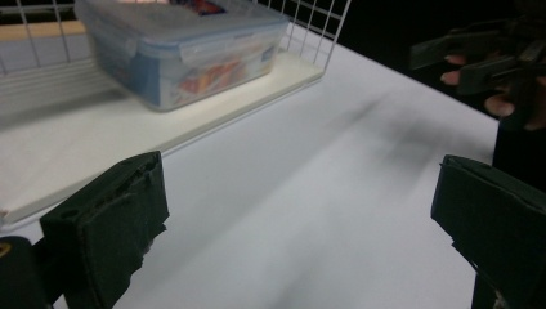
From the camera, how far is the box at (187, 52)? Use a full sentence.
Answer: The box at (187, 52) sits 23.3 cm from the camera.
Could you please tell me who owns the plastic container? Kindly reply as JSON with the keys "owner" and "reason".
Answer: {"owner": null, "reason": "The photo does not show who owns the container."}
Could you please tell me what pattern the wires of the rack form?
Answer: An open grid
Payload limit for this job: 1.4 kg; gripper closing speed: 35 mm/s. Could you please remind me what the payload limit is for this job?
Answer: The payload limit for this job is 1.4 kg.
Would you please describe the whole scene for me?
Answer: A pale work surface fills most of the view, with dark gripper jaws at the left and right edges. Towards the back, a translucent container with a blue rim rests on a white board beside a white wire rack. At the upper right, a hand is near a dark mechanical device against a dark background.
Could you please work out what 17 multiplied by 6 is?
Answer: It is 102
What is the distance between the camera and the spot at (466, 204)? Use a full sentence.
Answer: Along the camera's viewing axis, the spot at (466, 204) is 7.6 cm out.
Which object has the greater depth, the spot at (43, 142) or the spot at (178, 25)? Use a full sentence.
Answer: Between the spot at (178, 25) and the spot at (43, 142), the one that lies farther from the camera is the spot at (178, 25).
